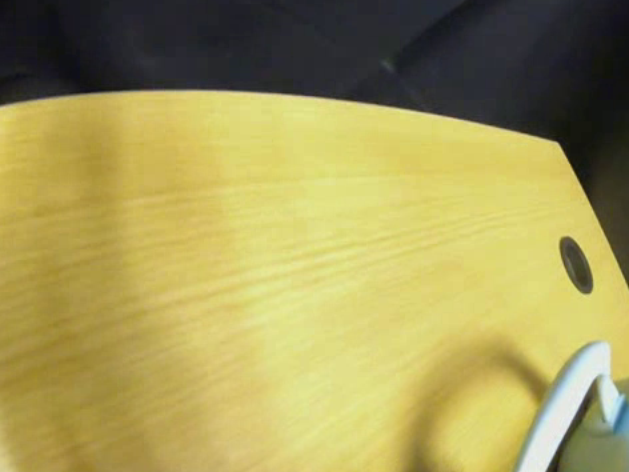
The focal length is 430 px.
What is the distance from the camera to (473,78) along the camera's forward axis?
1.530 ft

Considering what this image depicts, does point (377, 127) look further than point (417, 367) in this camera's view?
Yes

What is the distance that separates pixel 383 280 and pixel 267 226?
5.0cm

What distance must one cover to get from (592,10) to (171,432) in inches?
20.58

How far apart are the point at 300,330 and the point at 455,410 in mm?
74

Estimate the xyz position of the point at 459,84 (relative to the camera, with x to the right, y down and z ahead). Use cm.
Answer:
(15.9, -22.1, 48.3)

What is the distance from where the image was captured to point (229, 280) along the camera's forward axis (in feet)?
0.396

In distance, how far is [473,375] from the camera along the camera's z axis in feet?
0.518

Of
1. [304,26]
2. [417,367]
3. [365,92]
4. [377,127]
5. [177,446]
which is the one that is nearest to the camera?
[177,446]

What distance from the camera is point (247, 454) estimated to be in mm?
98

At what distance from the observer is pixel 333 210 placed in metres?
0.156

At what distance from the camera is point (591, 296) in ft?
0.899

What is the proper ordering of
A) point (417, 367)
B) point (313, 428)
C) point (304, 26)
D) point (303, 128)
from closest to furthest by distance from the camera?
1. point (313, 428)
2. point (417, 367)
3. point (303, 128)
4. point (304, 26)

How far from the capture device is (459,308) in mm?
172

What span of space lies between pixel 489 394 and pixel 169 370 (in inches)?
5.25

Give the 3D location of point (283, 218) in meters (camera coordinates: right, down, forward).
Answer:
(-0.011, -0.007, 0.141)

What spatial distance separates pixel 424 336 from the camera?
0.154m

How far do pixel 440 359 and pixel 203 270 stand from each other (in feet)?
0.322

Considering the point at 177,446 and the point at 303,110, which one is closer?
the point at 177,446

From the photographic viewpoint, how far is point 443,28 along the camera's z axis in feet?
1.525

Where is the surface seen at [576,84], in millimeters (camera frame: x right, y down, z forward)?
(259, -205, 376)

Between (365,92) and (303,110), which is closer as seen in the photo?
(303,110)

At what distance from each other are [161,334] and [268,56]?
1.492 ft
